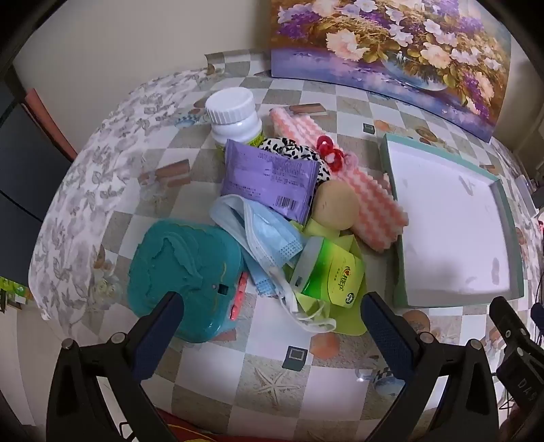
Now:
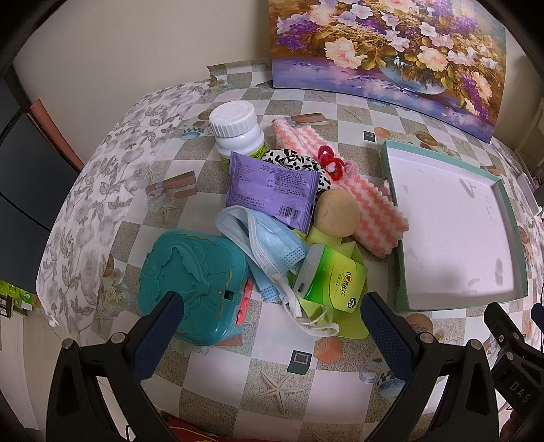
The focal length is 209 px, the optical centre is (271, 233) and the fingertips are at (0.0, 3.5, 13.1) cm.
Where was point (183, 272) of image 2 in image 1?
[174, 265]
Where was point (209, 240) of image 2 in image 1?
[202, 231]
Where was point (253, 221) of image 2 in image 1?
[249, 211]
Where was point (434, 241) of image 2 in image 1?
[433, 237]
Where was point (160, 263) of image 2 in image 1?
[151, 254]
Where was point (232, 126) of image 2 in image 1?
[229, 112]
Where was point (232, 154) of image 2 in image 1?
[228, 142]
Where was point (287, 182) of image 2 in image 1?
[285, 171]
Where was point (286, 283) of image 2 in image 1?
[282, 277]
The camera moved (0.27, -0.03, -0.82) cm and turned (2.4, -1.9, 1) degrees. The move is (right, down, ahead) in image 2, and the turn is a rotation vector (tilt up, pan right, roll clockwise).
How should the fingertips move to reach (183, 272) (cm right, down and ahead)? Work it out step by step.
Match in image 1: (174, 265)
Lens distortion: small
With the camera's turn undone = (174, 265) rotated by (-2.4, 1.9, -1) degrees = (182, 275)
Parallax in y = 275 − 272 = 3 px, too small to triangulate
Estimated depth ≈ 13.8 cm
Right of the camera ≈ -6.3 cm
Down from the camera ≈ 2.8 cm
Offset = (right, down, depth) − fingertips = (-6.3, 2.8, 13.8) − (0.0, 3.5, 13.1) = (-6.3, -0.7, 0.7) cm
Between the fingers? no
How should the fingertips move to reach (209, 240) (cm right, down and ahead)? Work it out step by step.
Match in image 1: (202, 231)
Lens distortion: small
With the camera's turn undone = (202, 231) rotated by (-2.4, 1.9, -1) degrees = (210, 241)
Parallax in x = 210 − 209 = 1 px, too small to triangulate
Estimated depth ≈ 14.8 cm
Right of the camera = (x − centre x) × depth / focal length = (209 − 271) × 14.8 / 209 = -4.4 cm
Down from the camera = (y − centre y) × depth / focal length = (240 − 233) × 14.8 / 209 = 0.5 cm
Offset = (right, down, depth) − fingertips = (-4.4, 0.5, 14.8) − (0.0, 3.5, 13.1) = (-4.4, -3.0, 1.7) cm
Between the fingers? no
